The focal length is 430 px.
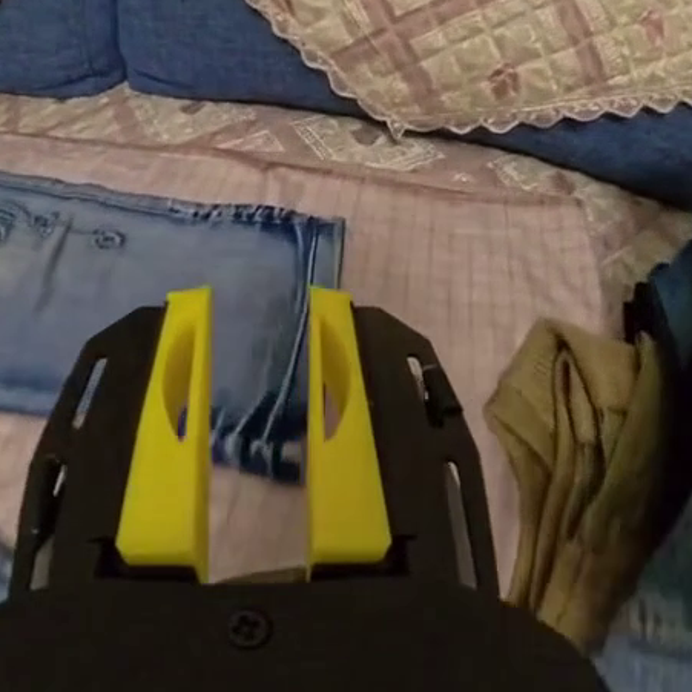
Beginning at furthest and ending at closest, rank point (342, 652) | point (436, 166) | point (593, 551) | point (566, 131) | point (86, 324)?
point (436, 166), point (566, 131), point (86, 324), point (593, 551), point (342, 652)

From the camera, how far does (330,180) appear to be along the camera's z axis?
13.53 inches

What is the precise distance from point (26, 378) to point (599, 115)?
1.557 feet

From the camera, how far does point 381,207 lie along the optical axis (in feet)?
1.107

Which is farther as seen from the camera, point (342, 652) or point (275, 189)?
point (275, 189)

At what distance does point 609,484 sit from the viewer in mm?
211

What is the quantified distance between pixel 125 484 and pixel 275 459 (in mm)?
167

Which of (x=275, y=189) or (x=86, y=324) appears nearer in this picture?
(x=86, y=324)

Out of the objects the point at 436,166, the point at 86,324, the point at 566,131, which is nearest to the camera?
the point at 86,324

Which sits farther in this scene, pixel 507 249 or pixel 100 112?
pixel 100 112

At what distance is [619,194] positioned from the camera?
0.381 meters

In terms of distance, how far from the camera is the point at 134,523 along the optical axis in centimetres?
6.1

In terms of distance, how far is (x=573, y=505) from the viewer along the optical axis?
8.59 inches

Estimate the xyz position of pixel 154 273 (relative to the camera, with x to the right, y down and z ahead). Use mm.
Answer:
(-137, -51, 284)

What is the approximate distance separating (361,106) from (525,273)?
201 millimetres

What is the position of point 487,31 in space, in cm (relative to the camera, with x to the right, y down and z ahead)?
(11.8, -23.5, 26.9)

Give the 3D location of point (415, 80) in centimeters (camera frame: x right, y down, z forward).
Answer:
(6.3, -21.5, 31.2)

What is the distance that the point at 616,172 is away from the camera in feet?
1.126

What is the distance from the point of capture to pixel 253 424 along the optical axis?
0.779ft

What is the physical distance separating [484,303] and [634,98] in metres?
0.218

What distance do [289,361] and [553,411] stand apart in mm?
168

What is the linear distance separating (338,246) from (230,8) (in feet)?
0.779

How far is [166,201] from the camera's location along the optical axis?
317 mm
